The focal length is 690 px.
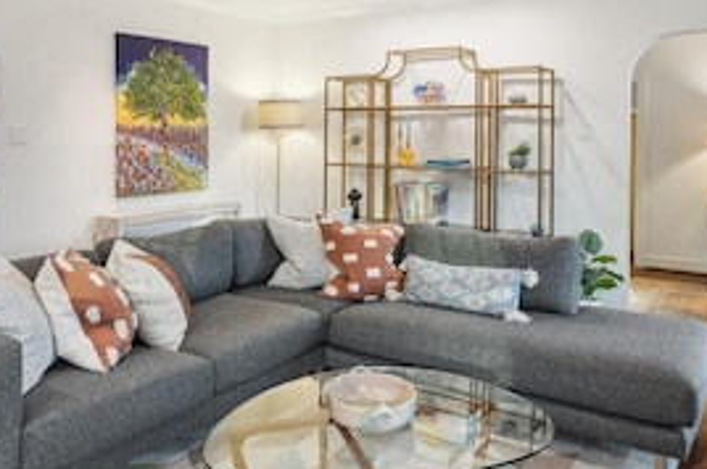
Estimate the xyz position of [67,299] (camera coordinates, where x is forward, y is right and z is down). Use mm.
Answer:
(2631, -1077, 222)

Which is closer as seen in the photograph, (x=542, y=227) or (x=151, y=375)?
(x=151, y=375)

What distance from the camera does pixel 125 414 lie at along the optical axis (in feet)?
8.16

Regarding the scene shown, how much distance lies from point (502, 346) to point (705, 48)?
475 cm

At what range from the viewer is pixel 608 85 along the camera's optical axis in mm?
4615

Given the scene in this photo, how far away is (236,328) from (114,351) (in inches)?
24.4

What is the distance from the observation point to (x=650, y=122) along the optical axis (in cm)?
672

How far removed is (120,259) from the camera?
2997mm

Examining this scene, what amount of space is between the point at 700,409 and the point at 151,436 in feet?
6.65

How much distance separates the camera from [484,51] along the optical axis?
201 inches

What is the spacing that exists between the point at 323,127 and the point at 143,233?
5.94 feet

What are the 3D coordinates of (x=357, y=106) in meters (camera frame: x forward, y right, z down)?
(5.71, 0.03, -1.11)

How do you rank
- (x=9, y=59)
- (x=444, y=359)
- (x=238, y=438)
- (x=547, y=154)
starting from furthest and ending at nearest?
1. (x=547, y=154)
2. (x=9, y=59)
3. (x=444, y=359)
4. (x=238, y=438)

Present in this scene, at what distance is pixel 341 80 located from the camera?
5.55 metres

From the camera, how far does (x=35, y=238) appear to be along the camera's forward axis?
4380mm

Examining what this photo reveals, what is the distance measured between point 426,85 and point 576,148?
1293mm

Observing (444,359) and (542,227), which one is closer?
(444,359)

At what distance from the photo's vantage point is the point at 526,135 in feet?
16.6

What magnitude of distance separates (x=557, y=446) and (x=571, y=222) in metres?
2.17

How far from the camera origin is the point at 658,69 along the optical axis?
655 centimetres

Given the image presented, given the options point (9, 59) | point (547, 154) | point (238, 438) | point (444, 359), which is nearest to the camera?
point (238, 438)

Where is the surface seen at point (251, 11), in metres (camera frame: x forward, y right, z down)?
(5.72, -0.88, -1.95)

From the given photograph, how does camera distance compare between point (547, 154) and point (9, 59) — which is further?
point (547, 154)
